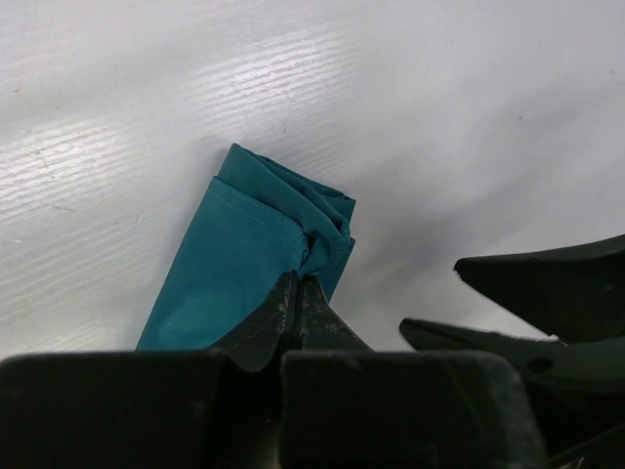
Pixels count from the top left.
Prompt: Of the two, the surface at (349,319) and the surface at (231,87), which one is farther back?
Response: The surface at (349,319)

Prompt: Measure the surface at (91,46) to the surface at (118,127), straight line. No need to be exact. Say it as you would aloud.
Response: Thirty-five millimetres

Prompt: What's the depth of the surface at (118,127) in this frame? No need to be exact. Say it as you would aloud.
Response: One hundred seventy-five millimetres

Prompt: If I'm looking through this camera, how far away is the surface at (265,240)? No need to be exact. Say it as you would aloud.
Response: One hundred fifty-eight millimetres

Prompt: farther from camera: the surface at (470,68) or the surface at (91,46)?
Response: The surface at (470,68)

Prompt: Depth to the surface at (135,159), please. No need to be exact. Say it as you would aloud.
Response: One hundred eighty-one millimetres

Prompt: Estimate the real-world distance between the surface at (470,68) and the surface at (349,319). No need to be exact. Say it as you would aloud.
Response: One hundred seventy-four millimetres

